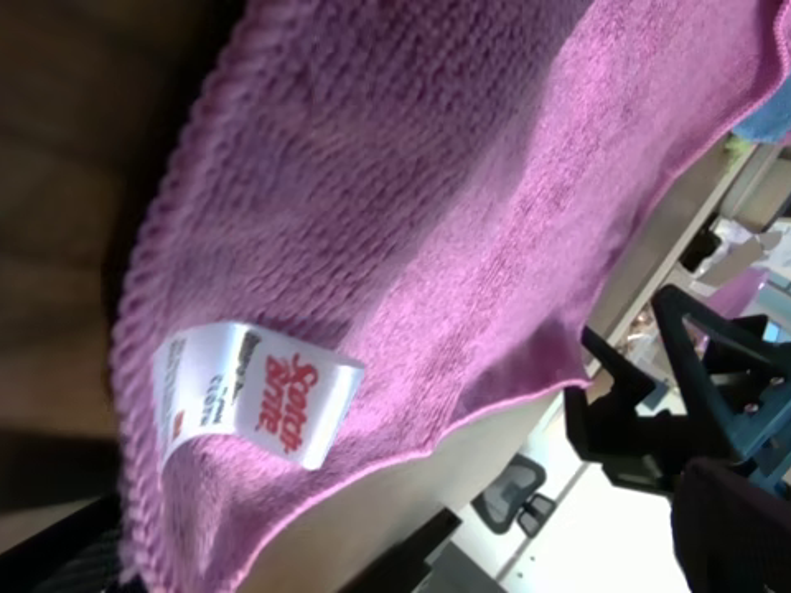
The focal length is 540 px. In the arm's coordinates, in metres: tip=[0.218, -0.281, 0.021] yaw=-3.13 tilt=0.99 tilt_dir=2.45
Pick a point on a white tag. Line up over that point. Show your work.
White tag: pixel (249, 384)
Going straight down, the gripper lands at: (286, 369)
Offset right in the picture: about -0.009 m
Offset up in the picture: about 0.021 m (measured in the arm's xy plane; from this camera angle, the point appears below the landing spot)
Picture right, in the arm's axes = (cos(yaw), sin(yaw)) = (cos(-3.13), sin(-3.13)) = (-1.000, -0.012)
Picture up, in the arm's axes = (-sin(yaw), cos(yaw)) = (0.012, -1.000)
Move = offset right * picture right + offset up * picture up = -0.009 * (-1.000, -0.012) + 0.021 * (0.012, -1.000) = (0.009, -0.021) m
New position = tip + move = (0.218, -0.281) + (0.009, -0.021) = (0.227, -0.302) m
Length of the move = sqrt(0.009^2 + (-0.021)^2) = 0.023 m
Lined up to begin with (within 0.02 m)? 0.023 >= 0.02, so no
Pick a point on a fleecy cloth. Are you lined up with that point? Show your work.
Fleecy cloth: pixel (437, 145)
Going straight down, the gripper lands at: (286, 369)
Offset right in the picture: about 0.034 m
Offset up in the picture: about 0.041 m
Picture right, in the arm's axes = (cos(yaw), sin(yaw)) = (cos(-3.13), sin(-3.13)) = (-1.000, -0.012)
Picture up, in the arm's axes = (-sin(yaw), cos(yaw)) = (0.012, -1.000)
Move = offset right * picture right + offset up * picture up = 0.034 * (-1.000, -0.012) + 0.041 * (0.012, -1.000) = (-0.034, -0.041) m
New position = tip + move = (0.218, -0.281) + (-0.034, -0.041) = (0.184, -0.322) m
Length of the move = sqrt((-0.034)^2 + (-0.041)^2) = 0.053 m
Lined up (within 0.02 m)? 0.053 >= 0.02, so no
